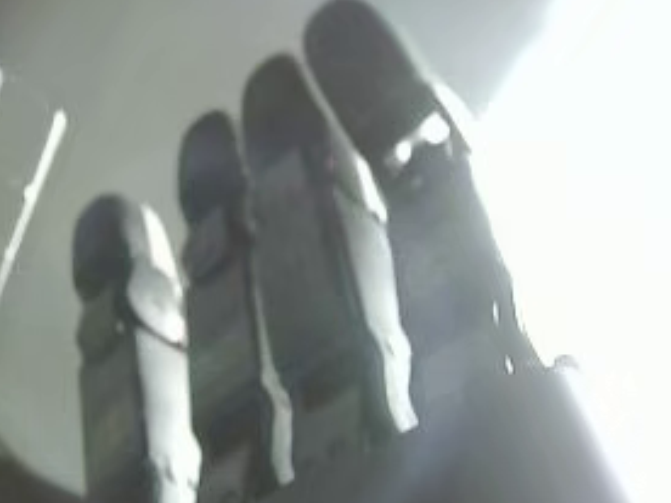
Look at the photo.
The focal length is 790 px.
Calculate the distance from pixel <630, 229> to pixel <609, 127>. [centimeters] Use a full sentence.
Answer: Going straight from pixel <630, 229> to pixel <609, 127> covers 5.4 cm.
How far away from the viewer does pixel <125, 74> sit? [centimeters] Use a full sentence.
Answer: The camera sees pixel <125, 74> at a depth of 41.9 cm.
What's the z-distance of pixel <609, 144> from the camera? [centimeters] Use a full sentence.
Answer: The range from the camera to pixel <609, 144> is 41.2 cm.
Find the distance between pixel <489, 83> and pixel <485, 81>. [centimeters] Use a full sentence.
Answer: As the crow flies, pixel <489, 83> to pixel <485, 81> is 0.3 cm.
